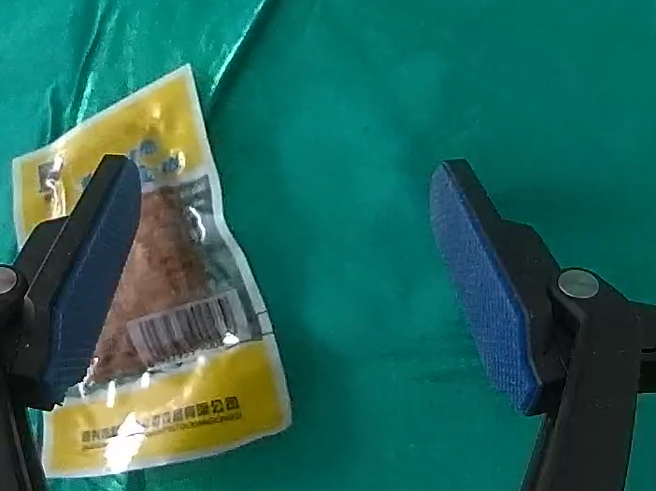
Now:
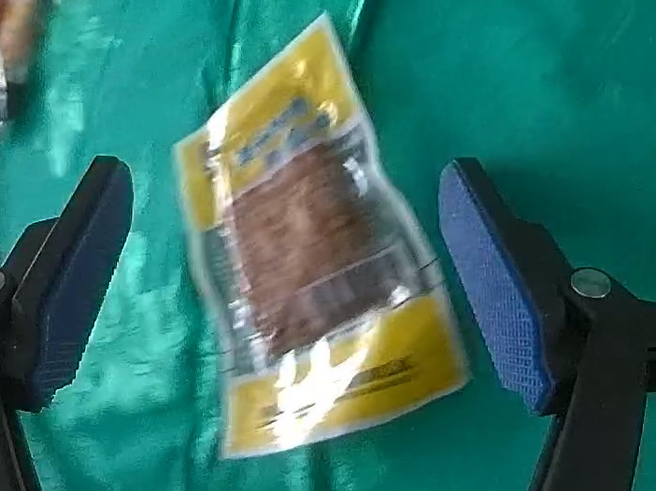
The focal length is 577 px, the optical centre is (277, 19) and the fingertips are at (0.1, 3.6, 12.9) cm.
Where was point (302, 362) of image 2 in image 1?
[123, 392]
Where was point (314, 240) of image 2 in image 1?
[150, 276]
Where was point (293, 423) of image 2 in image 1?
[122, 448]
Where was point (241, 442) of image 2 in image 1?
[62, 463]
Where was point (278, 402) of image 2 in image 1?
[99, 428]
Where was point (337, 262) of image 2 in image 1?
[171, 300]
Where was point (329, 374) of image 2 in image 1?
[153, 406]
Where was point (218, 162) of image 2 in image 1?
[56, 186]
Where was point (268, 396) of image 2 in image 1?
[89, 421]
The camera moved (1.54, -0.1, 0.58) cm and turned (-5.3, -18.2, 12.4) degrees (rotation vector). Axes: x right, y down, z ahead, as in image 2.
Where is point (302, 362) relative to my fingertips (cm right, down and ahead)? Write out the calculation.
In image 1: (123, 392)
Lens distortion: too large to triangulate
Depth by eye ≈ 12.2 cm
Right of the camera ≈ 0.6 cm
Down from the camera ≈ 8.3 cm
Offset = (right, down, depth) - fingertips = (0.6, 8.3, 12.2) - (0.1, 3.6, 12.9) = (0.5, 4.7, -0.7) cm
Would the fingertips close on that exact spot? no
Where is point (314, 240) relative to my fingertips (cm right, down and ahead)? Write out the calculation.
In image 1: (150, 276)
Lens distortion: too large to triangulate
Depth by eye ≈ 13.5 cm
Right of the camera ≈ 0.9 cm
Down from the camera ≈ 5.5 cm
Offset = (right, down, depth) - fingertips = (0.9, 5.5, 13.5) - (0.1, 3.6, 12.9) = (0.8, 1.9, 0.6) cm
Would the fingertips close on that exact spot? no
